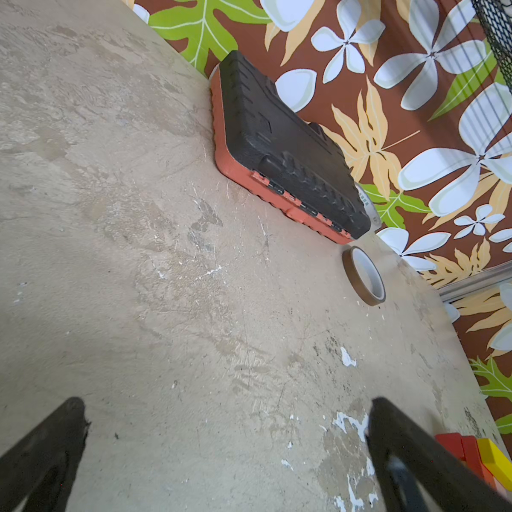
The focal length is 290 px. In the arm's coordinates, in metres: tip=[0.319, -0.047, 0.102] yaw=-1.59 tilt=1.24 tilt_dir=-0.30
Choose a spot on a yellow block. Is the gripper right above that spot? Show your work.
Yellow block: pixel (497, 463)
Spot straight below the gripper: (113, 451)
Offset right in the image ≈ 0.444 m
Offset up in the image ≈ 0.010 m (as if seen from straight overhead; perspective puts the point's pixel below the landing spot)
Image right, in the arm's axes = (cos(yaw), sin(yaw)) = (cos(-1.59), sin(-1.59)) = (-0.019, -1.000)
Image up, in the arm's axes = (-sin(yaw), cos(yaw)) = (1.000, -0.019)
Move = offset right × image right + offset up × image up = 0.444 × (-0.019, -1.000) + 0.010 × (1.000, -0.019) = (0.002, -0.444) m
Target = tip + move = (0.319, -0.047) + (0.002, -0.444) = (0.321, -0.491) m
Length of the move = √(0.002² + (-0.444)²) = 0.444 m
Lined up (within 0.02 m)? 0.444 ≥ 0.02, so no
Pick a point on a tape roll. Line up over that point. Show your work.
Tape roll: pixel (372, 295)
Spot straight below the gripper: (113, 451)
Offset right in the image ≈ 0.339 m
Offset up in the image ≈ 0.202 m
Image right, in the arm's axes = (cos(yaw), sin(yaw)) = (cos(-1.59), sin(-1.59)) = (-0.019, -1.000)
Image up, in the arm's axes = (-sin(yaw), cos(yaw)) = (1.000, -0.019)
Move = offset right × image right + offset up × image up = 0.339 × (-0.019, -1.000) + 0.202 × (1.000, -0.019) = (0.196, -0.343) m
Target = tip + move = (0.319, -0.047) + (0.196, -0.343) = (0.515, -0.390) m
Length of the move = √(0.196² + (-0.343)²) = 0.395 m
Lined up before moving (within 0.02 m)? 0.395 ≥ 0.02, so no
